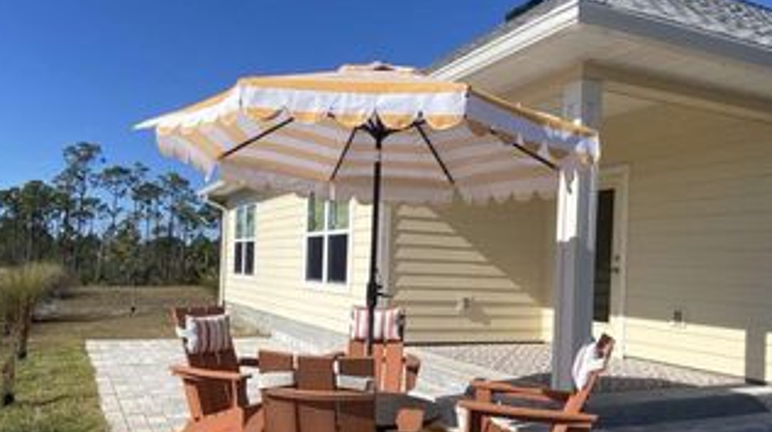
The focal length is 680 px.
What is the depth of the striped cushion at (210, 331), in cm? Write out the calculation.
Opposite edges: (182, 334), (231, 334)
Real size ≈ 34.7 cm
Size in the image = 231 - 182 = 49 px
Distance from the camera = focal length * real size / size in the image = 680 * 34.7 / 49 = 481.6 cm
